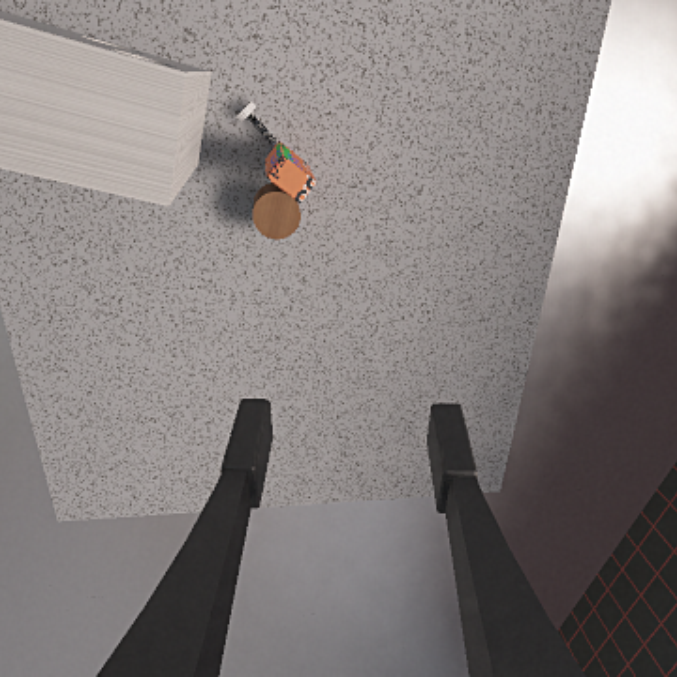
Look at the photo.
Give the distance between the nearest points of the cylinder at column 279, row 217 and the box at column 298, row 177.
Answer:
0.5 centimetres
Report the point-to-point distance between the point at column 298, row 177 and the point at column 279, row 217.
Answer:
4.4 centimetres
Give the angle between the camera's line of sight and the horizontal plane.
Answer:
62 deg
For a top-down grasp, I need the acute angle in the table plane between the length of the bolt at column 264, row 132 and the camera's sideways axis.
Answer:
48 deg
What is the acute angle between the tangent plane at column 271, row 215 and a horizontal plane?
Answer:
0 deg
